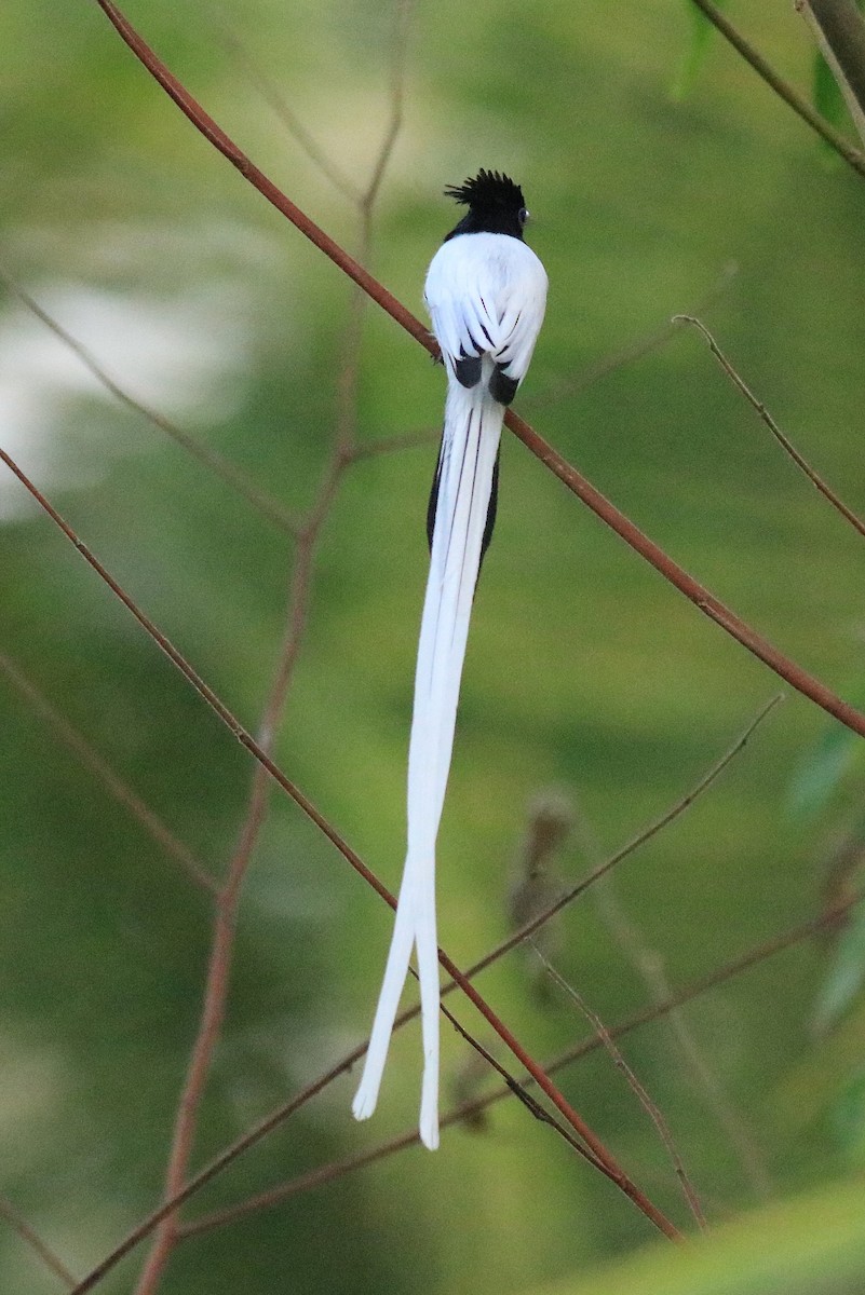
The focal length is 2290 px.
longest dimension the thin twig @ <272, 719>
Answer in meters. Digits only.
0.650

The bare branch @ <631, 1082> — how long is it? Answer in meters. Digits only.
0.137

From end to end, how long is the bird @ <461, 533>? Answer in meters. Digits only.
0.412

